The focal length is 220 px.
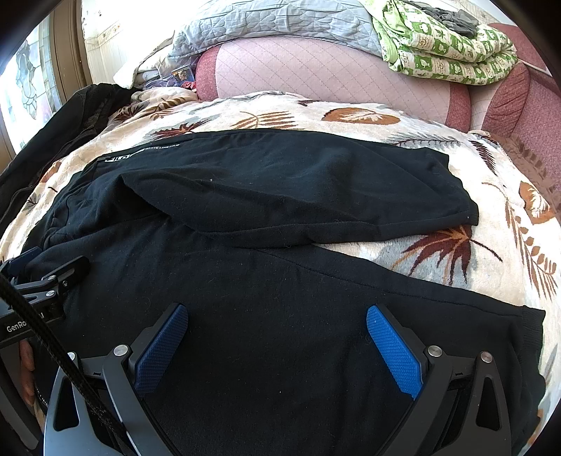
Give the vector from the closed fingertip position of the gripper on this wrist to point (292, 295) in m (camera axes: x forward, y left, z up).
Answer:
(-0.015, -0.007, 0.007)

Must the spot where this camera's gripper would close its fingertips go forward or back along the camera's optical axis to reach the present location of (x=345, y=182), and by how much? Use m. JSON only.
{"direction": "forward", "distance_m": 0.033}

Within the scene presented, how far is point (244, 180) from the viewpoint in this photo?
171 millimetres

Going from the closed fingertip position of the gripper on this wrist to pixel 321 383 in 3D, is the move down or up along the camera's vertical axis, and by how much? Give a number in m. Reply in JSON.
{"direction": "down", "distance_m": 0.030}

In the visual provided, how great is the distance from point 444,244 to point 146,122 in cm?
56.2

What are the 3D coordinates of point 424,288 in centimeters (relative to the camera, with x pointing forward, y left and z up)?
(11.0, -9.2, -3.0)

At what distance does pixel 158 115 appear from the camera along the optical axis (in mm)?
396

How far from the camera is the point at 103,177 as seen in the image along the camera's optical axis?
0.19m

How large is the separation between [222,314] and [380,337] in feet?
0.27

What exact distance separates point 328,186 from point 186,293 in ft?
0.40

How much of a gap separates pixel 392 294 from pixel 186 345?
0.12 meters

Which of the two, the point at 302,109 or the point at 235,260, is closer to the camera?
the point at 235,260

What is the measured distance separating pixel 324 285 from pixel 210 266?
68 millimetres

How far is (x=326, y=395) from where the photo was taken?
0.08 metres

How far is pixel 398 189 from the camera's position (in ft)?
0.53

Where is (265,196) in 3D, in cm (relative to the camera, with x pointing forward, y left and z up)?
(13.7, 0.7, 2.9)

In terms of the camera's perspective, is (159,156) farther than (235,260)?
Yes

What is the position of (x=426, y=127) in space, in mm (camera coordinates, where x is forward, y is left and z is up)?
(300, -290, 223)

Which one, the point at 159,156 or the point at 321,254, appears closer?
the point at 321,254

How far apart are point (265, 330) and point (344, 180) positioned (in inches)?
5.06

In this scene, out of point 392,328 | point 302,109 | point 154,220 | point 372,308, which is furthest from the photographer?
point 302,109

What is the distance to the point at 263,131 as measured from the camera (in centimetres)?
24.0

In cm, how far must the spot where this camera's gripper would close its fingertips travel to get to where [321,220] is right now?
5.7

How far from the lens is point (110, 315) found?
0.10m

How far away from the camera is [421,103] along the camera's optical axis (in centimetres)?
35.3

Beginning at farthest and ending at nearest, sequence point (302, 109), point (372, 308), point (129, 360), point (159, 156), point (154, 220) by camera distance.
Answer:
point (302, 109)
point (159, 156)
point (154, 220)
point (372, 308)
point (129, 360)

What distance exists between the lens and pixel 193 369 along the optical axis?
0.288 ft
